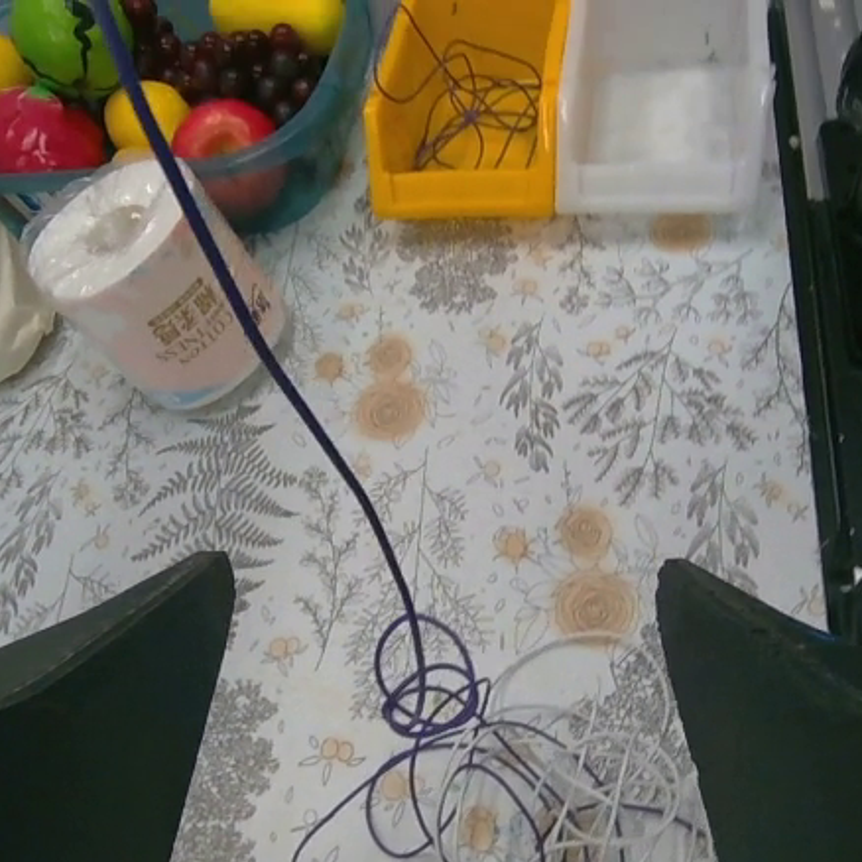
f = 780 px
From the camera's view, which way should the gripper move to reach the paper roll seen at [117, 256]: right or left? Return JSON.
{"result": "left"}
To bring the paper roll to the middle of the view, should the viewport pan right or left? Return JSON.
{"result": "left"}
